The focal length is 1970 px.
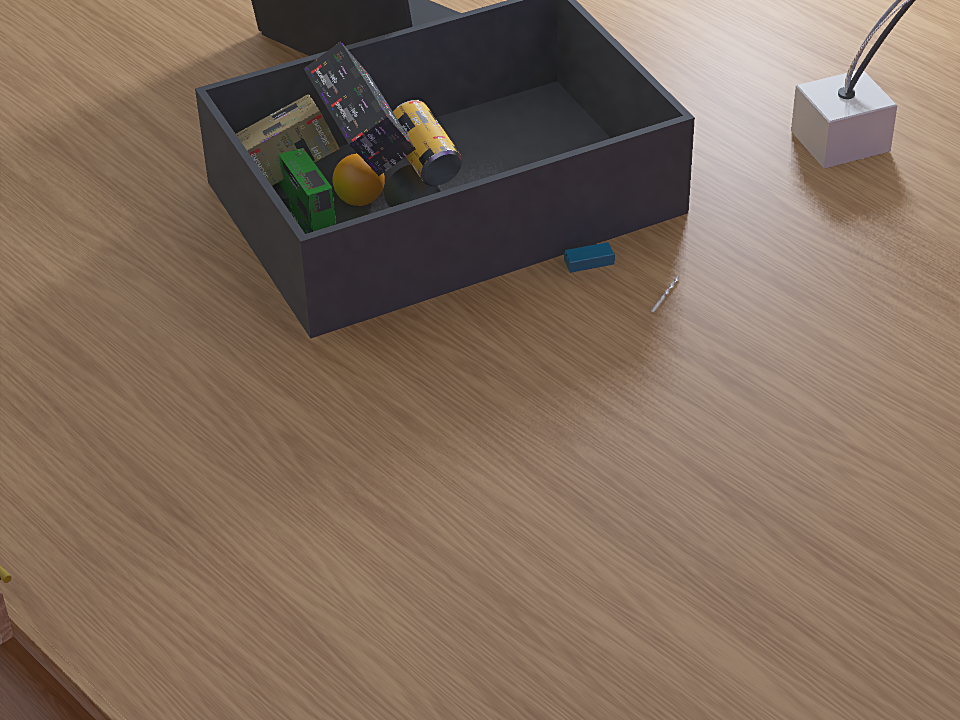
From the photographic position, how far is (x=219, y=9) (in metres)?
3.323

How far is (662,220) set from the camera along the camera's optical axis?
2869 mm

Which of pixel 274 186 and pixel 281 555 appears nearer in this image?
pixel 281 555

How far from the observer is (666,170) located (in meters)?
2.809

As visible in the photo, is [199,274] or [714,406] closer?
[714,406]

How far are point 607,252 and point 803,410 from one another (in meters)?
0.392

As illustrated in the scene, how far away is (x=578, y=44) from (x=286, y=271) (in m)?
0.640

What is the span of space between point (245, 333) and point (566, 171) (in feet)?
1.626

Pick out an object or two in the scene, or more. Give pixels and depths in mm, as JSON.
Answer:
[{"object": "box", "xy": [288, 136], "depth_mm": 2842}]

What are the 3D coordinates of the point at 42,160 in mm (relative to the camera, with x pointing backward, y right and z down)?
(-3012, -670, -305)

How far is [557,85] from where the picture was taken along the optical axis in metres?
3.130

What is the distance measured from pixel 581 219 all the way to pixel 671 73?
0.475 m

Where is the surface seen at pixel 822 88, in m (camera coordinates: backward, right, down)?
(-2.963, 0.516, -0.409)

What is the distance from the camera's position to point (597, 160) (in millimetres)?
2735

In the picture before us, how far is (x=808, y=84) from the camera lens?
9.748 feet

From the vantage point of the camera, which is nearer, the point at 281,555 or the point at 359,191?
the point at 281,555

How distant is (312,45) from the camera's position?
318.2 cm

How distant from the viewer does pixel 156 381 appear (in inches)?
103.76
